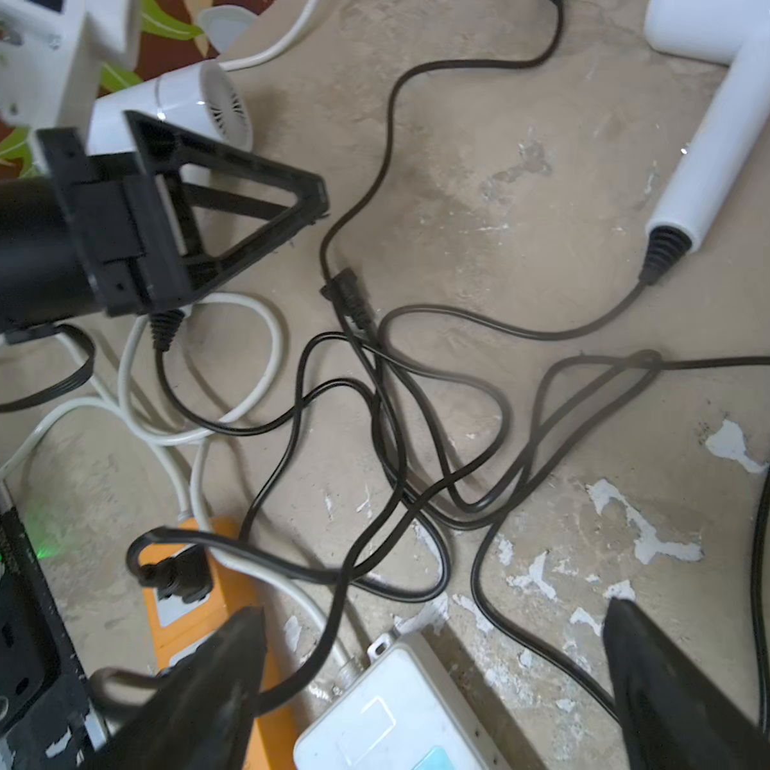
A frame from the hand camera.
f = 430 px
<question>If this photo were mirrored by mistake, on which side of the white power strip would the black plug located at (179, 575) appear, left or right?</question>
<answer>Right</answer>
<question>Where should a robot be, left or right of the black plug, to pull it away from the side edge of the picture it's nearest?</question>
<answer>Right</answer>
